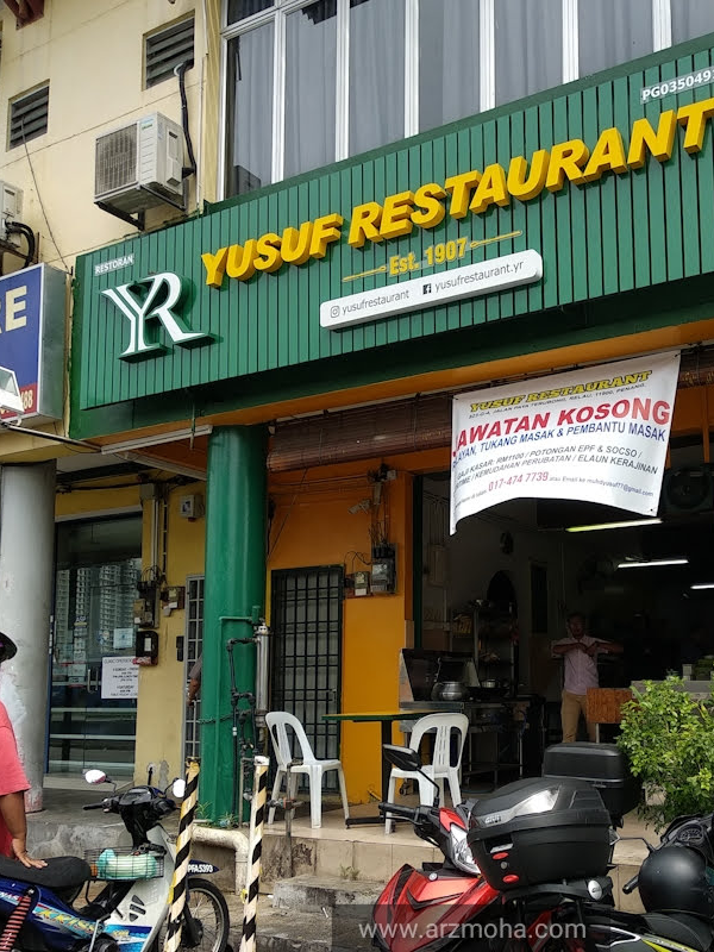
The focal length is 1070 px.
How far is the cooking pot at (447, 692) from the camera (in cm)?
988.3
